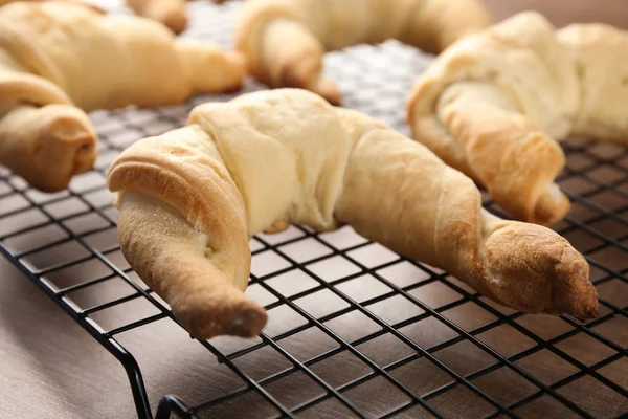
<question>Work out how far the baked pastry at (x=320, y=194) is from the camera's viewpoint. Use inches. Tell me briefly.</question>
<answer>14.0 in or so.</answer>
